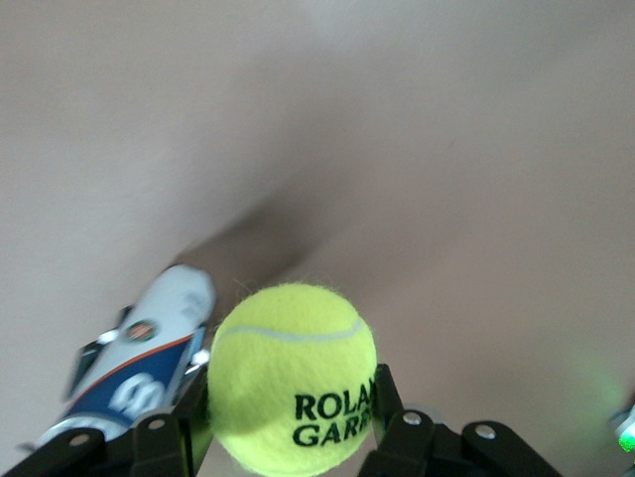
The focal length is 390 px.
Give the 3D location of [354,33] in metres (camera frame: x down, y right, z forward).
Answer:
(-0.178, 0.030, 0.328)

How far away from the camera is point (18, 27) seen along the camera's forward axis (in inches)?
13.11

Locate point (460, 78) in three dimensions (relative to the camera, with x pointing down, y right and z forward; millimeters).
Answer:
(-146, 127, 344)

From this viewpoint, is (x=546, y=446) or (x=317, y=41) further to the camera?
(x=546, y=446)

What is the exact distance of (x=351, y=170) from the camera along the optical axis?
1.273 ft

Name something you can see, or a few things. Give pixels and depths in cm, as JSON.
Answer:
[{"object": "yellow-green tennis ball", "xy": [294, 373], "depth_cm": 11.7}]

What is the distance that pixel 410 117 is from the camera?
36.2 cm

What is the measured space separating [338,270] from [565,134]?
266 mm

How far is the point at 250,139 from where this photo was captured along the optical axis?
37.5 cm

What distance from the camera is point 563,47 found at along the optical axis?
0.33 metres

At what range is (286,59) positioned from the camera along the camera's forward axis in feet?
1.11

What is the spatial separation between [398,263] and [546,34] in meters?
0.26

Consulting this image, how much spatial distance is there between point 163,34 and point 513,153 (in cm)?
34.3

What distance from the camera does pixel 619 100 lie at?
350 millimetres

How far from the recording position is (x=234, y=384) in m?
0.12

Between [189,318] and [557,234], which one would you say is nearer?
[189,318]

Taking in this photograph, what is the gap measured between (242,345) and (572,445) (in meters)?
0.69

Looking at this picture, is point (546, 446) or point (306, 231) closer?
point (306, 231)
